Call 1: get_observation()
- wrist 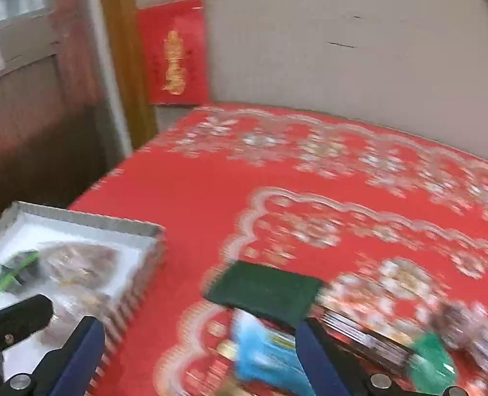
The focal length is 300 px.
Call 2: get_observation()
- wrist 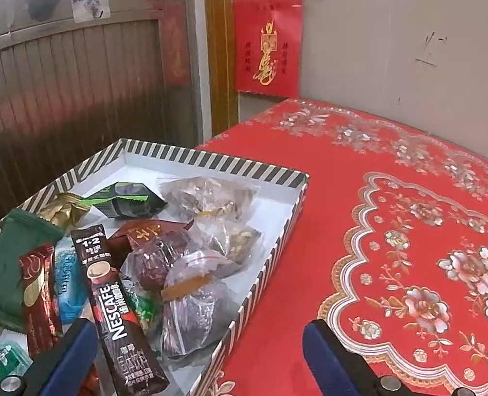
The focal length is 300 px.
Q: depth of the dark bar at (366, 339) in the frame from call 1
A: Around 181 mm
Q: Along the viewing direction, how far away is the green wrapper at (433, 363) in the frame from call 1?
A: Around 174 mm
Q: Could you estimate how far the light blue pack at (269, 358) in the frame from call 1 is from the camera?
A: Around 168 mm
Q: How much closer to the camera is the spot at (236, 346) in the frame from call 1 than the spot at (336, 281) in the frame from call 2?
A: 35 mm
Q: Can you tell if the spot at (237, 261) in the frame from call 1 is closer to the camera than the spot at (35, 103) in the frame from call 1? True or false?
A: True
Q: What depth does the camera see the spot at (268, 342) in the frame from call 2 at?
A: Around 171 mm
